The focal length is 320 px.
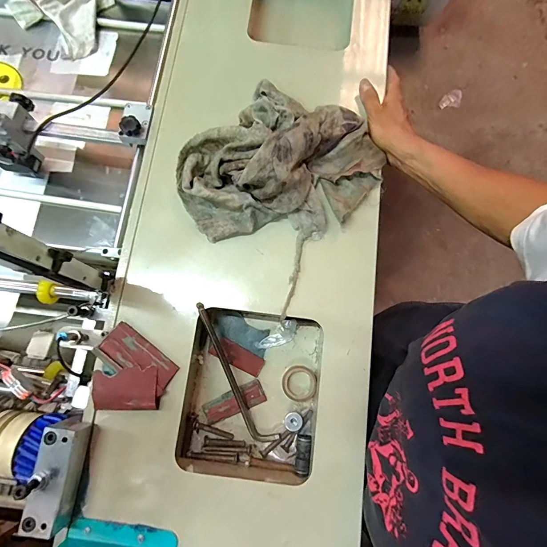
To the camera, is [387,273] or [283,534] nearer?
[283,534]

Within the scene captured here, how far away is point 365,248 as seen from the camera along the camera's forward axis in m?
0.431

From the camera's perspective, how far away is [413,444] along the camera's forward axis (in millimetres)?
269

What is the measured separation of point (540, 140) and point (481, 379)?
179.8 centimetres

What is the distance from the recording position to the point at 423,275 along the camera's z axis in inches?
56.41

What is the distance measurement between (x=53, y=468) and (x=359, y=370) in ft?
1.156

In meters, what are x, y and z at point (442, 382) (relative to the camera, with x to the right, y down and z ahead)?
(0.129, 0.083, 0.246)

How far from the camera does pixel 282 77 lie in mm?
494

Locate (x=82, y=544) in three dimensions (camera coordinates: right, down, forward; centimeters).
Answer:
(-20.6, 29.3, 34.6)

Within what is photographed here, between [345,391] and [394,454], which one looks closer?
[394,454]

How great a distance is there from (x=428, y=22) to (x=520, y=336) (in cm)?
189.4

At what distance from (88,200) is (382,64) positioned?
506 millimetres

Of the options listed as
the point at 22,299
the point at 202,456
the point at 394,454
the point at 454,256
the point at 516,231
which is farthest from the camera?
the point at 454,256

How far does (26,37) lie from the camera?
0.582 meters

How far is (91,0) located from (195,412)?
74.5cm

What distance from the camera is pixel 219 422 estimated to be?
42.5cm

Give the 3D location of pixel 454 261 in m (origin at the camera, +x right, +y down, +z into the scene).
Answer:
(0.798, -0.052, 1.413)

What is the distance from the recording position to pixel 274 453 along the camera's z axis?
0.418 meters

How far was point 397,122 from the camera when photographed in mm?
424

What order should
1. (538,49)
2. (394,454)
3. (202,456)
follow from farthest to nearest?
1. (538,49)
2. (202,456)
3. (394,454)

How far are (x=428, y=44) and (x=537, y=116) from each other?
2.048 feet

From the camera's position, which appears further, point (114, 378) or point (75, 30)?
point (75, 30)

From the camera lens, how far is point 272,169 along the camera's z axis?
0.378m
